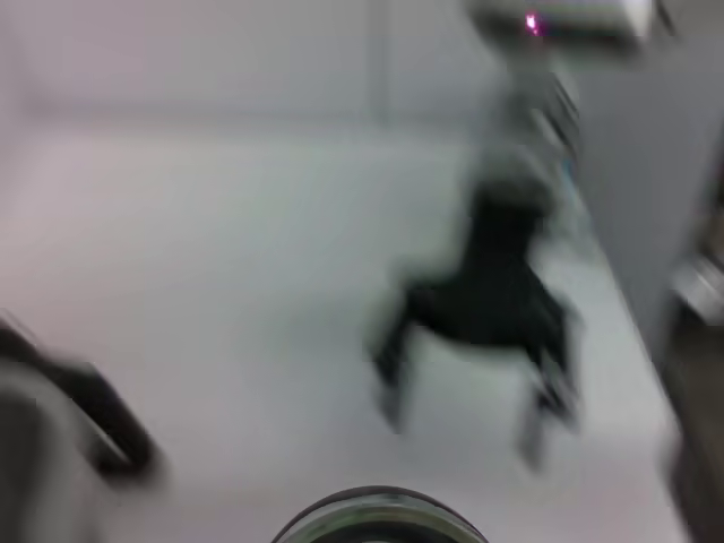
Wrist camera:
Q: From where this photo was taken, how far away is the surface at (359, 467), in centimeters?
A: 48.6 centimeters
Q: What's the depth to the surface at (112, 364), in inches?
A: 22.1 inches
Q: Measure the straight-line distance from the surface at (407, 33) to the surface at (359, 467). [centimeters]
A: 46.0 centimeters
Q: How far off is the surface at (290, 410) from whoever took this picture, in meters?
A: 0.525 meters
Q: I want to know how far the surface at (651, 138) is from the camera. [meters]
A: 0.785 meters
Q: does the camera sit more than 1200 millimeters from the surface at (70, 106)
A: no
